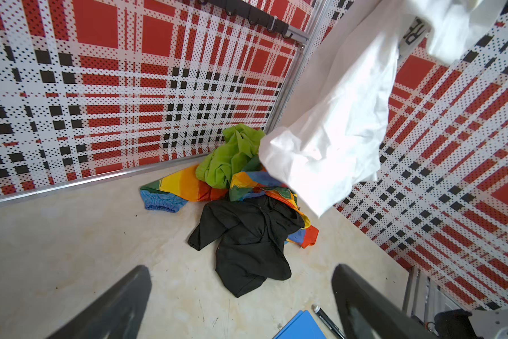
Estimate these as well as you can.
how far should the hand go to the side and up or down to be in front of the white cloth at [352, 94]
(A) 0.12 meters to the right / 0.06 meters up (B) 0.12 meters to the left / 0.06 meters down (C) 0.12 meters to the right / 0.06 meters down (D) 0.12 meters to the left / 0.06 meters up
A
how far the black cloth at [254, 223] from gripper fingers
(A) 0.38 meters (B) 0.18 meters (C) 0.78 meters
A
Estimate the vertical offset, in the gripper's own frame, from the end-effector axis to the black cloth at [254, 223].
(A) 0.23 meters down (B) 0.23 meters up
A
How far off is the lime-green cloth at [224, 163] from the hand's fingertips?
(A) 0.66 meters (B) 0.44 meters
B
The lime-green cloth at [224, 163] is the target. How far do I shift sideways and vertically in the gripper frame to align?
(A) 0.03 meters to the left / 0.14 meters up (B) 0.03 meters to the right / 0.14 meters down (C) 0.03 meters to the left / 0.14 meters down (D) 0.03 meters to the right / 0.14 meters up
C
